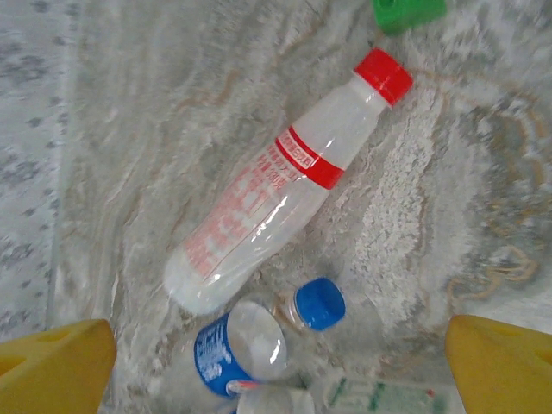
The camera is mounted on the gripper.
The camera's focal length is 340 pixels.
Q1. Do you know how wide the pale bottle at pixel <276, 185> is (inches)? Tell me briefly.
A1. Around 1.9 inches, I'd say.

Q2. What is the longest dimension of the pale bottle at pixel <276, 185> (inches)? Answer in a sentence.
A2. I'd guess 8.0 inches.

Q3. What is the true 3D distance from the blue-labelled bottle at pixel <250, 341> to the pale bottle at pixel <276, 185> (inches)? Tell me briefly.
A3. Just about 4.6 inches.

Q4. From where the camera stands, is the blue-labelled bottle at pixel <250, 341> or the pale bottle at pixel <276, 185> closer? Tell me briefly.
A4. Going with the pale bottle.

